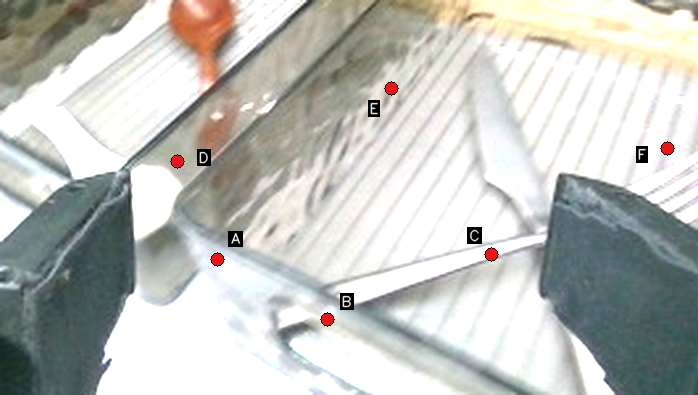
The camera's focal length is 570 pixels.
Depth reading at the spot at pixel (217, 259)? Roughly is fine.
~16 centimetres
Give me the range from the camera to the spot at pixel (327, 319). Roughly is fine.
~15 centimetres
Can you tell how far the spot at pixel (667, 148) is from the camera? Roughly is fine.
~28 centimetres
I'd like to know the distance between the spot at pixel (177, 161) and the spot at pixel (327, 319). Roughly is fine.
~8 centimetres
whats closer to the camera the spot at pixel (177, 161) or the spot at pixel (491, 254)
The spot at pixel (177, 161)
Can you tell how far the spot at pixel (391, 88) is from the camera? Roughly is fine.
~28 centimetres
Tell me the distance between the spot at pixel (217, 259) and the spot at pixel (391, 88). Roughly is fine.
~15 centimetres
